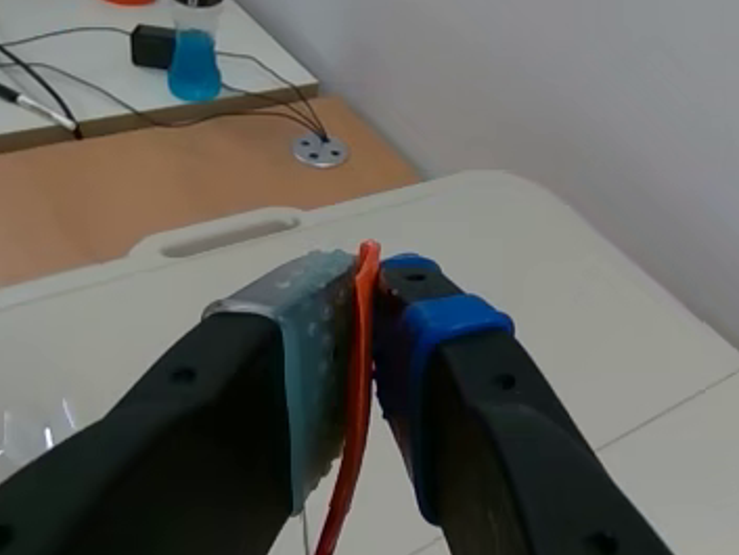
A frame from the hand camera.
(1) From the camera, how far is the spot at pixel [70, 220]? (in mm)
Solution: It's 902 mm away.
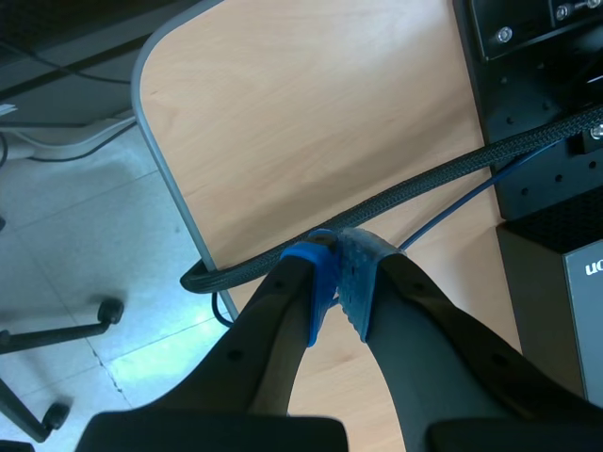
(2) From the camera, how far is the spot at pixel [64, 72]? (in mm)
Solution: It's 468 mm away.
